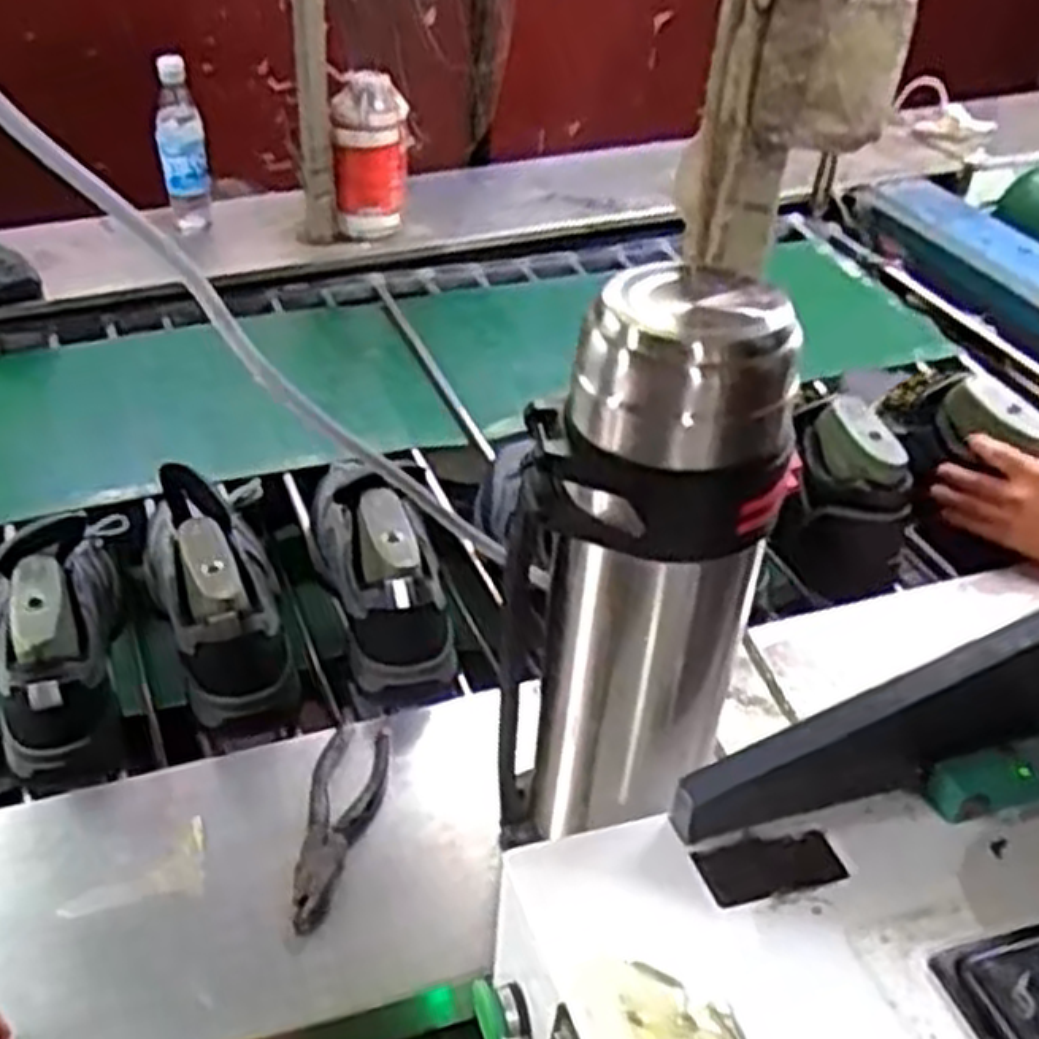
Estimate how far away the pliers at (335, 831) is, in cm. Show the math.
Edges: (348, 724), (311, 934)
Physical span parallel to the image plane ≈ 14.8 cm
Apparent span = √((348 - 311)² + (934 - 724)²) = 213 px
Focal length ≈ 1150 px
Depth = focal length · physical span / apparent span = 1150 · 14.8 / 213 = 79.9 cm
